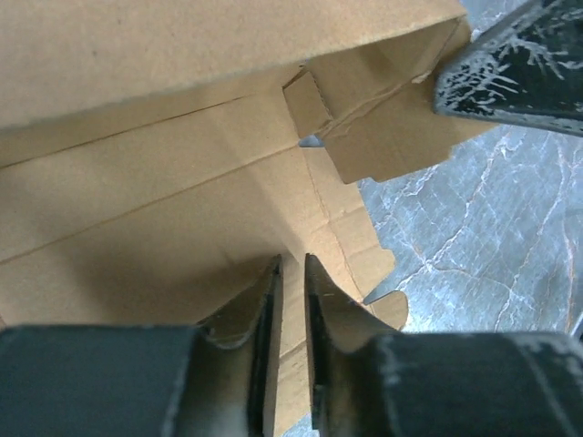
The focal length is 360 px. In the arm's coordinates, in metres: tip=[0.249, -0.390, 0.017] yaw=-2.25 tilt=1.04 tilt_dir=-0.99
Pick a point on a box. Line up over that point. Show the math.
Box: at (157, 175)
Where the gripper would land: (284, 265)
Error right in the image ≈ -0.053 m
Error up in the image ≈ 0.034 m
Image right, in the arm's axes = (cos(yaw), sin(yaw)) = (cos(-2.25), sin(-2.25)) = (-0.628, -0.778)
Image up, in the arm's axes = (-sin(yaw), cos(yaw)) = (0.778, -0.628)
Move = error right · image right + error up · image up = -0.053 · (-0.628, -0.778) + 0.034 · (0.778, -0.628) = (0.060, 0.020) m
Target = tip + move = (0.249, -0.390) + (0.060, 0.020) = (0.309, -0.370) m
Distance to move = √(0.060² + 0.020²) = 0.063 m
Lined up to begin with (within 0.02 m)? 0.063 ≥ 0.02, so no
